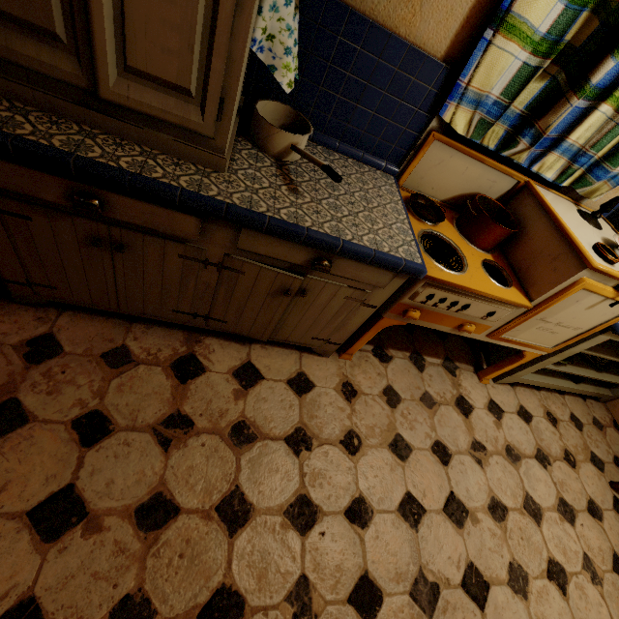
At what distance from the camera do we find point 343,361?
1798mm

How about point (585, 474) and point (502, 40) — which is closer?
point (502, 40)

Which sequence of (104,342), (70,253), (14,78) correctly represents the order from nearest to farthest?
(14,78), (70,253), (104,342)

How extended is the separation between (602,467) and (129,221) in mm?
3180

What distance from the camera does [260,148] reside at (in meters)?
1.16

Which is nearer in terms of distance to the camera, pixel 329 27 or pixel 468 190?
pixel 329 27

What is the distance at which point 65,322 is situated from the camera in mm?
1327

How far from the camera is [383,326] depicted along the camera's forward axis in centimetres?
157

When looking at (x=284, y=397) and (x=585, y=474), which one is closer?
(x=284, y=397)

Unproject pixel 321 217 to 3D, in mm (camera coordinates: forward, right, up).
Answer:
(1080, 42, 322)

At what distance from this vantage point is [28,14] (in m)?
0.69

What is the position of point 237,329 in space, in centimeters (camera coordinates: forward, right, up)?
(147, -34, -9)

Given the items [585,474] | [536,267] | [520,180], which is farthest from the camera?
[585,474]

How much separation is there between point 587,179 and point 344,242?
1.42m

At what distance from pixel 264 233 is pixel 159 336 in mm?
802

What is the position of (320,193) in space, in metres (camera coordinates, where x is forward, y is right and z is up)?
(1.16, 0.04, 0.43)

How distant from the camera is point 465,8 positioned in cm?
108

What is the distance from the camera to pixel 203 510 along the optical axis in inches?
45.4

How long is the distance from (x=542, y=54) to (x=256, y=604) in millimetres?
2216

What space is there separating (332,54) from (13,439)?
177 centimetres

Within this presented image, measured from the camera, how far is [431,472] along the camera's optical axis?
1.62m

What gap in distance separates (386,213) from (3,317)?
161cm

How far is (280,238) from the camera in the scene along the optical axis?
1.04 m
